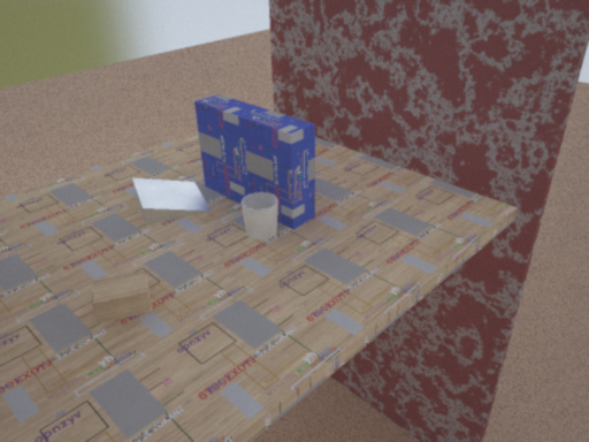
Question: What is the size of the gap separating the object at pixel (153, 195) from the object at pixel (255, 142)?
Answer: 14 mm

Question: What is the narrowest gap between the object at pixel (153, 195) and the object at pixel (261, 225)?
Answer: 95 mm

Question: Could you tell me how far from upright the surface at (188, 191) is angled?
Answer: 74 degrees

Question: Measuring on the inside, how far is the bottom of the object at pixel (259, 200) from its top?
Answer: 56 mm

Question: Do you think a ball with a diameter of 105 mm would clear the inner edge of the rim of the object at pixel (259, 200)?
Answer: no

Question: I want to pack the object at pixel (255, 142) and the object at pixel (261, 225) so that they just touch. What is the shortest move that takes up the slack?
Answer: 9 mm

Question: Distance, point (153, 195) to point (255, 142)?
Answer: 227 mm

